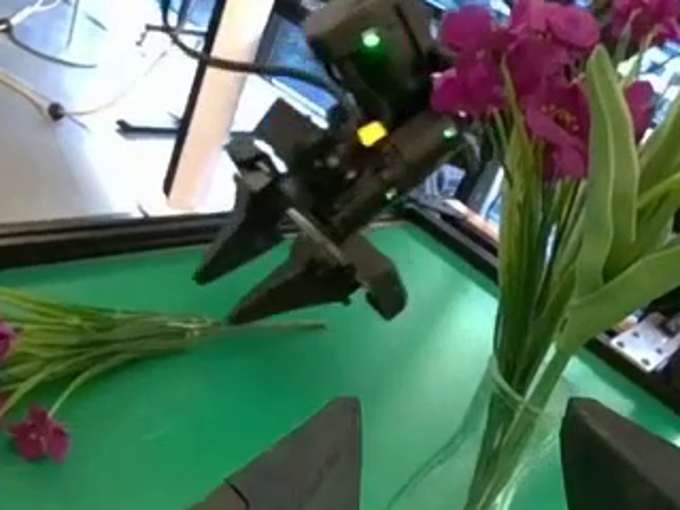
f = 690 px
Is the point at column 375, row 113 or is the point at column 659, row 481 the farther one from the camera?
The point at column 375, row 113.

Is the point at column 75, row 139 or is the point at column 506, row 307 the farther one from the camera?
The point at column 75, row 139.

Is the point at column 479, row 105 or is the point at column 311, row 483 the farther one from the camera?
The point at column 479, row 105.

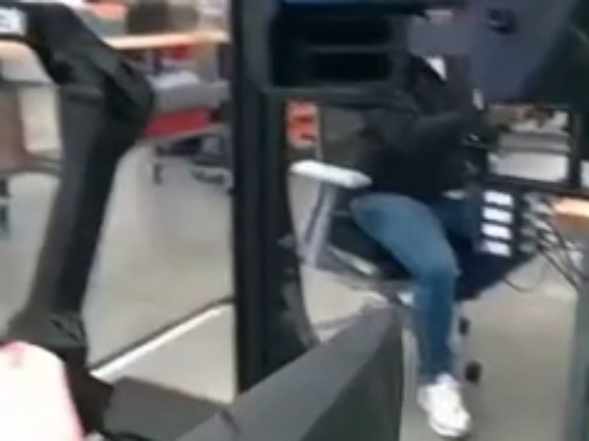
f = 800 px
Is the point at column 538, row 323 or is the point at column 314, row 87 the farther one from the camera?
The point at column 538, row 323.

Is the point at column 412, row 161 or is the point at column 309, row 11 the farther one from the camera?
The point at column 412, row 161.

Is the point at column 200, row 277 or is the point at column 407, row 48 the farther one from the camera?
The point at column 200, row 277.

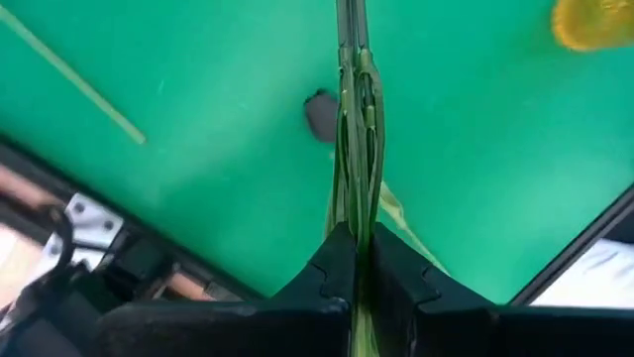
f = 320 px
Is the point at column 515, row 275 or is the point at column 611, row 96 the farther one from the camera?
The point at column 515, row 275.

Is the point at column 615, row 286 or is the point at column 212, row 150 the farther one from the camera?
The point at column 615, row 286.

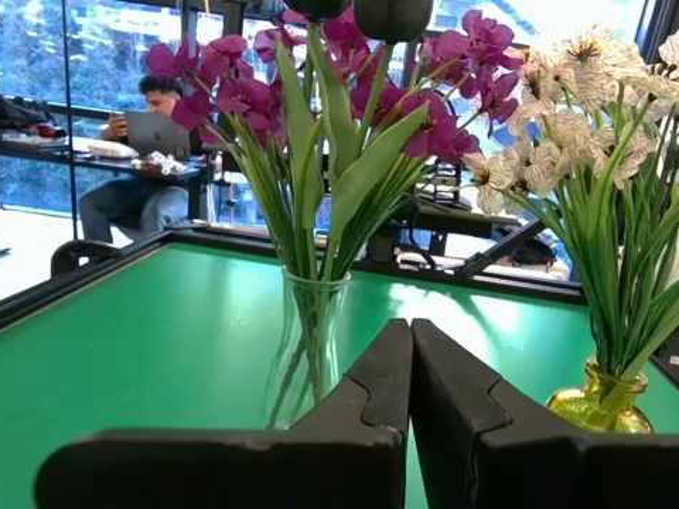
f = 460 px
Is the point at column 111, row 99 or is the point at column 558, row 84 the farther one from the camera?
The point at column 111, row 99.

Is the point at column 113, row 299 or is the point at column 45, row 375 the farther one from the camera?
The point at column 113, row 299.

